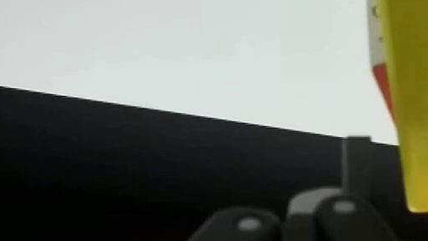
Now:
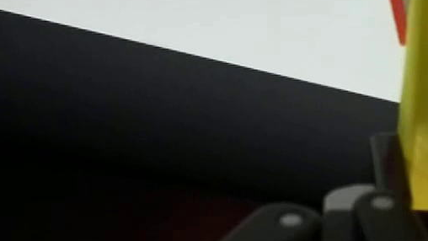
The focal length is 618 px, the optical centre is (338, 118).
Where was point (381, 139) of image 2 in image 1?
moved
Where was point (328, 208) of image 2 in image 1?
on the gripper
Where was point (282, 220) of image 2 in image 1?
on the gripper
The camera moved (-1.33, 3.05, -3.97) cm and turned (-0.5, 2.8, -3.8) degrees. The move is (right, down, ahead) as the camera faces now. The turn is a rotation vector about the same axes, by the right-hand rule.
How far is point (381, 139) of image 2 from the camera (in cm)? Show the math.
Same point in image 1: it moved, so can't triangulate
Estimated depth ≈ 16.3 cm
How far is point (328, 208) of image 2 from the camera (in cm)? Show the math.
Same point in image 1: it moves with the camera, so can't triangulate
Estimated depth ≈ 12.9 cm
